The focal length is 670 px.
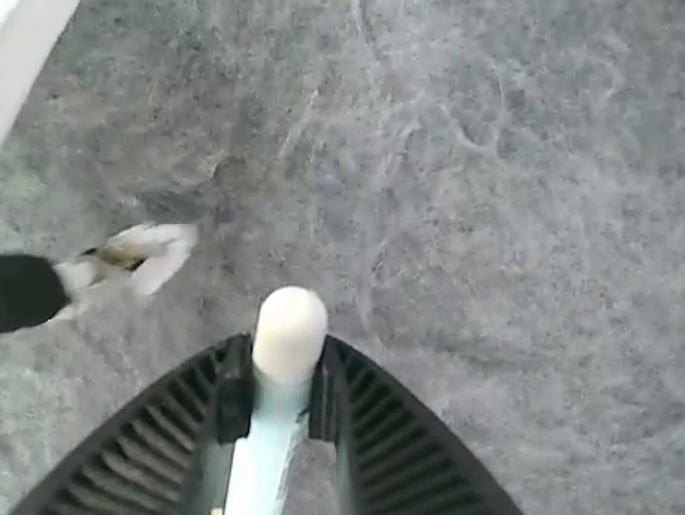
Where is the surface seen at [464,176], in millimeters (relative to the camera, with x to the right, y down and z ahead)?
(45, -30, 247)

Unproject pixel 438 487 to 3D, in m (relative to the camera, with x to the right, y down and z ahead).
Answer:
(0.013, 0.032, 0.094)

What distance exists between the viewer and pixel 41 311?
179mm

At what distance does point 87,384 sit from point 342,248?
124 millimetres

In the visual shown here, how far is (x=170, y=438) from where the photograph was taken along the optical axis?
0.101 m

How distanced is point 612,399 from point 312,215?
0.131 metres

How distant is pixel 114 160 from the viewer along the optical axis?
0.860 feet

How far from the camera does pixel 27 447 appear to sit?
0.291 m

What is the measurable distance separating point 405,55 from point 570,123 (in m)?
0.063

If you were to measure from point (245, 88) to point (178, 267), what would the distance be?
0.240ft

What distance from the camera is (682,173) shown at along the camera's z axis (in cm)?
23.9

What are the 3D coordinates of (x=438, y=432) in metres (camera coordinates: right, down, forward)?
(0.015, 0.027, 0.105)

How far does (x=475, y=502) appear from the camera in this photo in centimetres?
9.1

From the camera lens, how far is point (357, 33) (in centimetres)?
24.3

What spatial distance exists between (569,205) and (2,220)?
0.732 feet

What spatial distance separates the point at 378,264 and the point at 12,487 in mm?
191

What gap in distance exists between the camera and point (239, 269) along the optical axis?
26.4cm

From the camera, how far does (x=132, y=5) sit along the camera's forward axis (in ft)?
0.828
